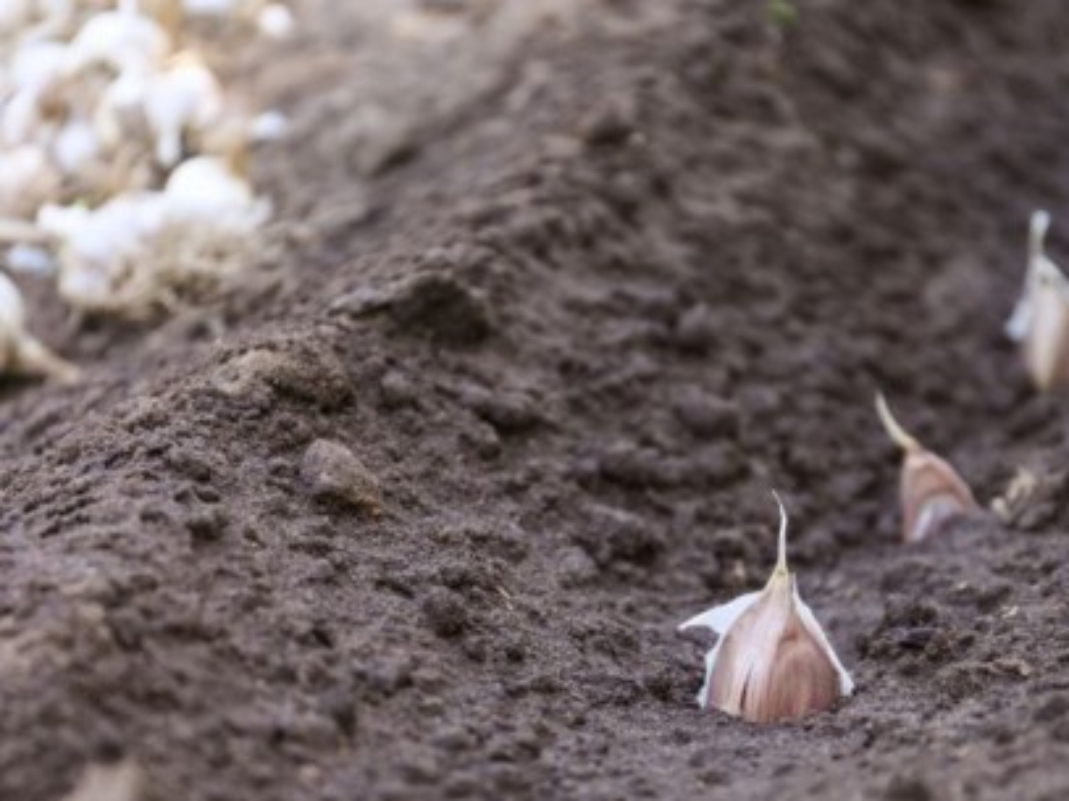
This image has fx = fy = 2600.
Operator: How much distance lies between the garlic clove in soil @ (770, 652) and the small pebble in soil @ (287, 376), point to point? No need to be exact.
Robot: 0.11 metres.
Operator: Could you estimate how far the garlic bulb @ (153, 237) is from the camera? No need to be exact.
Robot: 0.60 metres.
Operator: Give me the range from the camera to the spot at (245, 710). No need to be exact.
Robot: 0.44 metres.
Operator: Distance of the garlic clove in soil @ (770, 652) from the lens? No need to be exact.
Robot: 0.49 metres.
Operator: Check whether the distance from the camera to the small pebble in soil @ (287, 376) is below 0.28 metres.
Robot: No.
